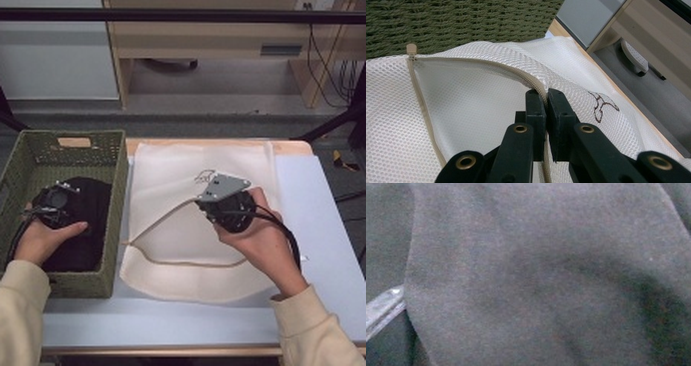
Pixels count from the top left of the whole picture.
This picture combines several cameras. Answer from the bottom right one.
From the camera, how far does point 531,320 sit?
8.3 centimetres

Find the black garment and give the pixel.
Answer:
(537, 279)

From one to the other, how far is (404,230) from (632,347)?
0.08 metres

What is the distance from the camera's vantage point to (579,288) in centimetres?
8.2

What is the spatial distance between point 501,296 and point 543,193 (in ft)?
0.11

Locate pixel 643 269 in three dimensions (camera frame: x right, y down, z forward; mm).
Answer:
(31, -1, 78)

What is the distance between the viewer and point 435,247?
0.300 ft

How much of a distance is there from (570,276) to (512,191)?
0.104ft

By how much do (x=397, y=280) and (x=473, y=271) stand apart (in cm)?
3.1

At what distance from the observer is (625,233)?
8.0cm

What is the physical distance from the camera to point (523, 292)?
8.5cm

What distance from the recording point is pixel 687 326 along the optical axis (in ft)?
0.24

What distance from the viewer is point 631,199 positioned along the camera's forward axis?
0.275 ft

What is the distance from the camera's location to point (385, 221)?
10.1cm

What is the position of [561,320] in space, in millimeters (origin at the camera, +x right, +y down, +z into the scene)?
(10, 13, 82)
